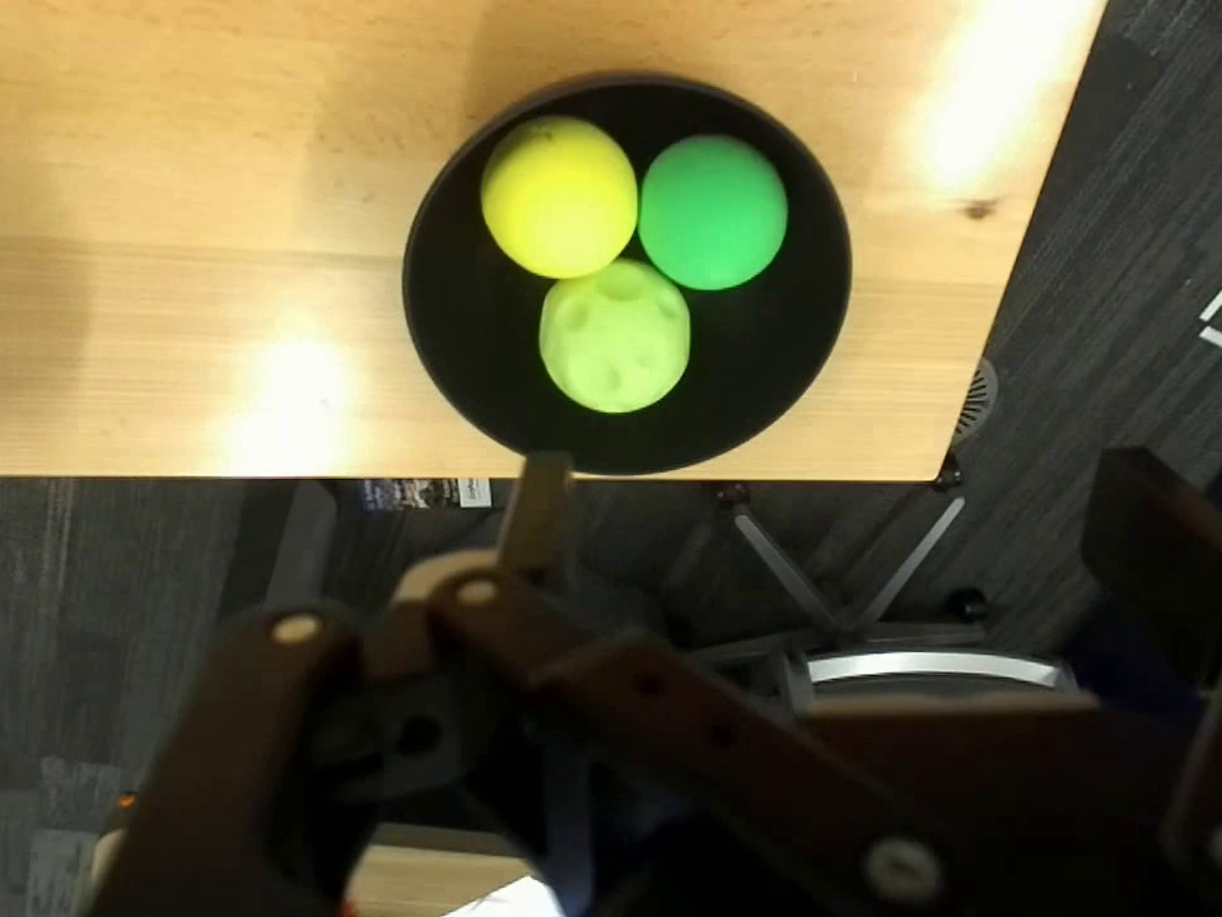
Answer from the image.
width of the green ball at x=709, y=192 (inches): 2.2
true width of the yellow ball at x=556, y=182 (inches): 2.3
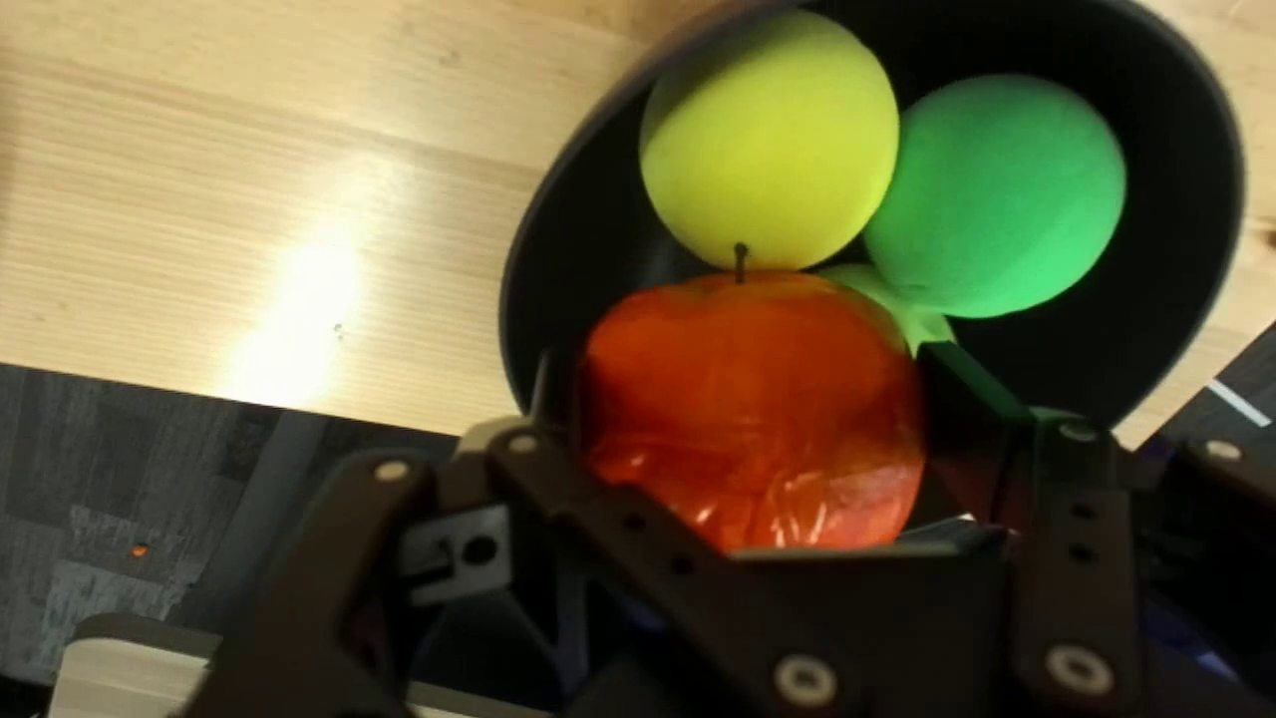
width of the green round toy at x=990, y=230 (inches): 2.0
